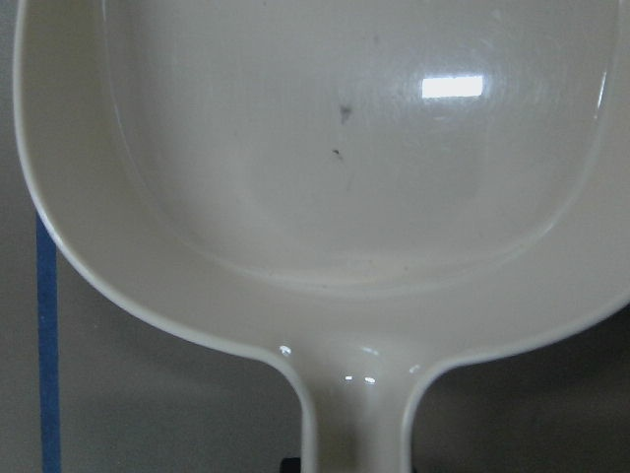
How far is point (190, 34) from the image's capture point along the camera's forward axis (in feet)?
0.636

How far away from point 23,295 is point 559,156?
25.9cm

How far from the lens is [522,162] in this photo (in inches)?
7.25

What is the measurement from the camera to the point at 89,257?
5.96 inches

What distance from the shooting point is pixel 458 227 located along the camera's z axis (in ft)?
0.608

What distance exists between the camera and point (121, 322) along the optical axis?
8.87 inches

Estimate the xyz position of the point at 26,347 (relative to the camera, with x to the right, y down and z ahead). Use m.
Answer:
(-0.151, 0.057, 0.238)

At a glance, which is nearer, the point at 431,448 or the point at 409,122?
the point at 409,122

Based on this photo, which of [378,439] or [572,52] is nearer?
[378,439]

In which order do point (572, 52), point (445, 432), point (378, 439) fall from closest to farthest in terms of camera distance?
point (378, 439) < point (572, 52) < point (445, 432)

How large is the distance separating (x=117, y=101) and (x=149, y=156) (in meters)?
0.027

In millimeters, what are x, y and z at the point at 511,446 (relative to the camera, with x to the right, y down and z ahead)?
(90, 95, 208)

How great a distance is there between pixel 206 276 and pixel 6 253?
125 millimetres

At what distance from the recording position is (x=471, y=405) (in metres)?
0.209

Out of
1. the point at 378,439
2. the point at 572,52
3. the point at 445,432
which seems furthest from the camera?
the point at 445,432

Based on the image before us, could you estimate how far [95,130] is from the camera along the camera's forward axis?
0.186 m

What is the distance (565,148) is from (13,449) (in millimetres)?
307

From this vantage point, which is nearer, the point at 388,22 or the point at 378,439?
the point at 378,439

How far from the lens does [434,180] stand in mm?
186

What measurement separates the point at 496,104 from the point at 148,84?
146 millimetres

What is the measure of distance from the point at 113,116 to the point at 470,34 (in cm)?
15.1

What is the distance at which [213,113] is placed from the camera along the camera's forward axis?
0.195m

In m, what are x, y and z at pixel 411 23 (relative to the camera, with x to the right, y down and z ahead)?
(0.039, -0.087, 0.184)
